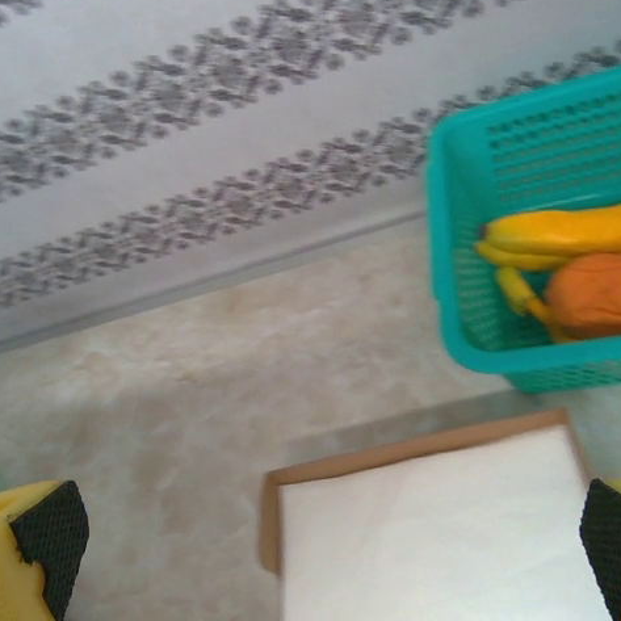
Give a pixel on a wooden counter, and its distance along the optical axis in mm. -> Can't see any wooden counter.
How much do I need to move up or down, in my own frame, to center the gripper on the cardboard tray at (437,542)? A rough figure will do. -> Down by 198 mm.
